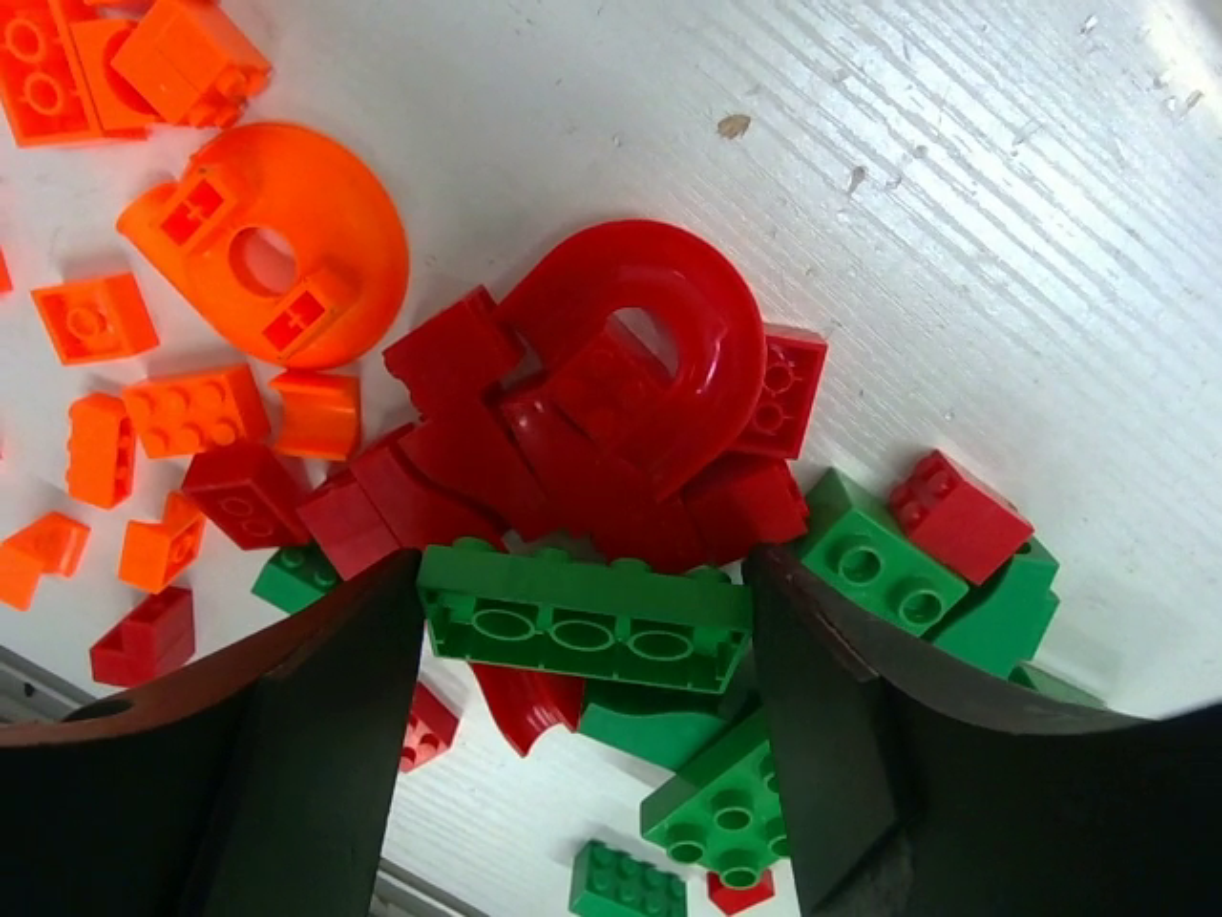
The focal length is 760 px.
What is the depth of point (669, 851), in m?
0.17
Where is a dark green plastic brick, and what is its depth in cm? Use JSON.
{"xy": [613, 883], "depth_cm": 20.1}
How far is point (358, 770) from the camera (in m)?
0.10
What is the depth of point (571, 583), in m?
0.14
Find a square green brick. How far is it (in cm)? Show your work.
Pixel: (298, 574)
Endpoints: (266, 599), (324, 555)
Apparent span = √((324 − 266)² + (599 − 555)²) = 73 px
True span ≈ 1.5 cm
Distance = focal length × true span ÷ apparent span = 760 × 1.5 ÷ 73 = 15.6 cm
